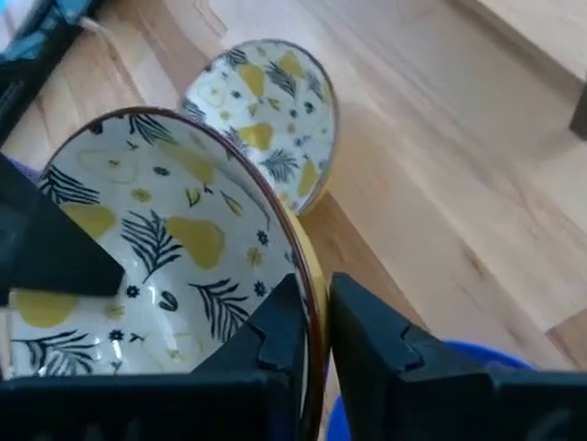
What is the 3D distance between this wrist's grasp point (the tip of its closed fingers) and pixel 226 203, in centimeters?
4.3

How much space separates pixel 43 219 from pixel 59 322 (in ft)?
0.133

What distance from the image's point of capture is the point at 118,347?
0.470 feet

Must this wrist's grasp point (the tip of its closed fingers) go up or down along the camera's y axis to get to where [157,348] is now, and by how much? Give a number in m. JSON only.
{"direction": "down", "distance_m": 0.027}

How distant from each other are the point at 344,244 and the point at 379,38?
131 mm

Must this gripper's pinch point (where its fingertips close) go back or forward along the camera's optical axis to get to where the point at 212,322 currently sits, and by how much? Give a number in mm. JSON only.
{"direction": "forward", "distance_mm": 32}

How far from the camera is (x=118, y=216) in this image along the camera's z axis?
0.473ft

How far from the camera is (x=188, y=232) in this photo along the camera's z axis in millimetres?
141

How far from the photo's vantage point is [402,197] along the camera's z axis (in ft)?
0.774

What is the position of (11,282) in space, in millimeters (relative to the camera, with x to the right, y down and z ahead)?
(-84, 19, 117)

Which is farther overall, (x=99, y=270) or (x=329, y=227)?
(x=329, y=227)

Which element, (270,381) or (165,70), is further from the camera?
(165,70)

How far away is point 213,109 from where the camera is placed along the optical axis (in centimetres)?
26.4

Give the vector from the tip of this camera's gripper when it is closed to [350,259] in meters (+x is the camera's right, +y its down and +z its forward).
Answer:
(0.027, 0.005, 0.138)

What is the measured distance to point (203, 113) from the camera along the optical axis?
26.2cm

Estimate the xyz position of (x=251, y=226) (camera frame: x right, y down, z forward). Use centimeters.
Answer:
(-1.3, 0.2, 12.6)

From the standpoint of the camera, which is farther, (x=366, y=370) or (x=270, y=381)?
(x=366, y=370)

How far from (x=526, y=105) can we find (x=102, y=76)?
0.372 m

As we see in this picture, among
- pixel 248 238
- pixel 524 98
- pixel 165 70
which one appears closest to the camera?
pixel 248 238

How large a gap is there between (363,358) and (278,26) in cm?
27.8

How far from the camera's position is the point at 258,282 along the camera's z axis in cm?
12.9

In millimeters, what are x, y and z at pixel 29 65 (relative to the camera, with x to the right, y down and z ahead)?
(-287, -168, 425)

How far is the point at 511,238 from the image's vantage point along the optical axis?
20.6 centimetres

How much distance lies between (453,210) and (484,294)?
4.7cm

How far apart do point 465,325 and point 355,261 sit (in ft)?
0.227

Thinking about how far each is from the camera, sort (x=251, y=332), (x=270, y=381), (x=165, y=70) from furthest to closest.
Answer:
(x=165, y=70)
(x=251, y=332)
(x=270, y=381)

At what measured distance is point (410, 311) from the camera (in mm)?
227
